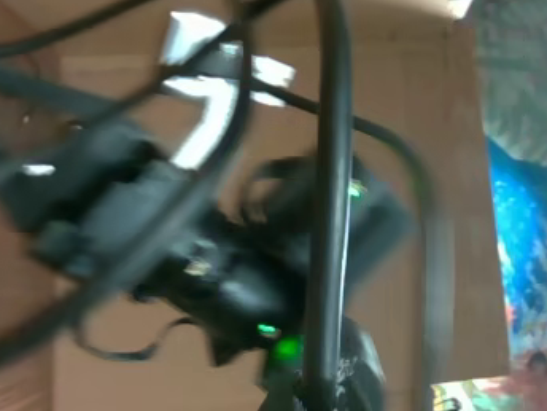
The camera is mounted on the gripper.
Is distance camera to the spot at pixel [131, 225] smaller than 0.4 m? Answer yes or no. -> Yes.
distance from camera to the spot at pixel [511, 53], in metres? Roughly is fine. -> 2.33 m.
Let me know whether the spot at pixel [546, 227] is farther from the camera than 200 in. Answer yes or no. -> No.
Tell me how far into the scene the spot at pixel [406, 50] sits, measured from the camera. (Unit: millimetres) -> 929 mm.
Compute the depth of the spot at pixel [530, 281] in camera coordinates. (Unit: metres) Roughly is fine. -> 2.18 m.
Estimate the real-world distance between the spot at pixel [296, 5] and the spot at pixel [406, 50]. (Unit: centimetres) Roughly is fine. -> 22 cm.
